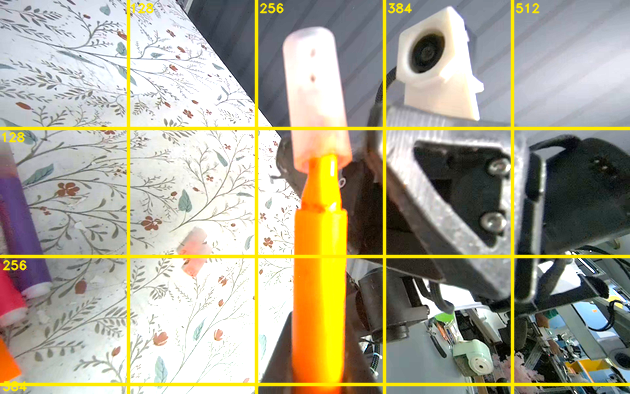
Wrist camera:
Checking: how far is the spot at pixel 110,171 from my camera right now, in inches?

Approx. 9.9 inches.

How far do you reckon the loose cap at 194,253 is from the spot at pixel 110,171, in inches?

Approx. 5.0 inches.

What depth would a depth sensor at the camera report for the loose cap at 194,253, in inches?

Approx. 10.8 inches.

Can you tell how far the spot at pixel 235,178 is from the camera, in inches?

Approx. 15.1 inches.

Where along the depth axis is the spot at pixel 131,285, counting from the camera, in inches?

Approx. 8.5 inches.

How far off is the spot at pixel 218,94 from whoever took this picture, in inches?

Approx. 18.5 inches.

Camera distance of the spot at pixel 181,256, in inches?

Approx. 10.3 inches.

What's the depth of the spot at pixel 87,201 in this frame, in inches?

Approx. 8.8 inches.

